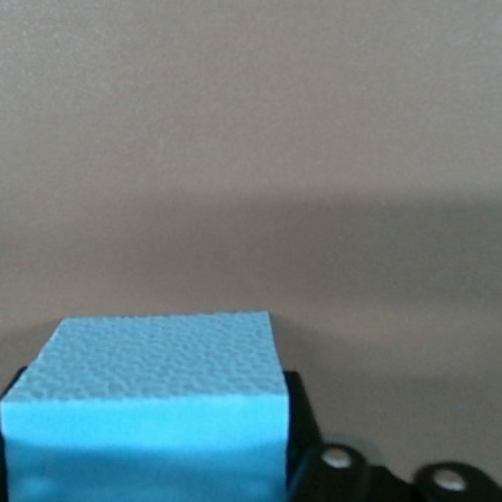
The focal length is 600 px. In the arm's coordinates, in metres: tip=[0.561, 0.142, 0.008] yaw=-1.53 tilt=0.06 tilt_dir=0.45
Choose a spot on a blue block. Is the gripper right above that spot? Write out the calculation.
Blue block: at (145, 428)
Going straight down, the gripper lands at: (163, 400)
Error right in the picture ≈ -0.001 m
Error up in the picture ≈ 0.012 m (as if seen from straight overhead; perspective puts the point's pixel below the landing spot)
Picture right, in the arm's axes = (cos(yaw), sin(yaw)) = (cos(-1.53), sin(-1.53)) = (0.041, -0.999)
Picture up, in the arm's axes = (-sin(yaw), cos(yaw)) = (0.999, 0.041)
Move = error right × picture right + error up × picture up = -0.001 × (0.041, -0.999) + 0.012 × (0.999, 0.041) = (0.012, 0.001) m
Target = tip + move = (0.561, 0.142) + (0.012, 0.001) = (0.573, 0.143) m
Distance to move = √(0.012² + 0.001²) = 0.012 m
Lined up (within 0.02 m)? 0.012 < 0.02, so yes
